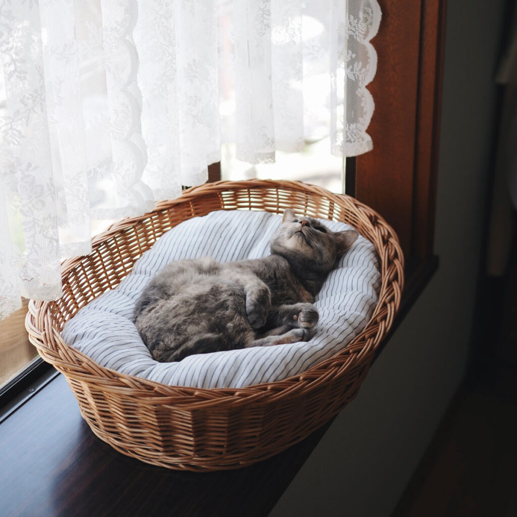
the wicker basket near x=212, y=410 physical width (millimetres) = 493
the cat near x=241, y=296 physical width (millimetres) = 144
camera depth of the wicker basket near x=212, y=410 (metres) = 1.124
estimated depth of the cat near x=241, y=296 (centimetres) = 139.4
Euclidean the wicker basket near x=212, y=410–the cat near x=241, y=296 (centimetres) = 30.5
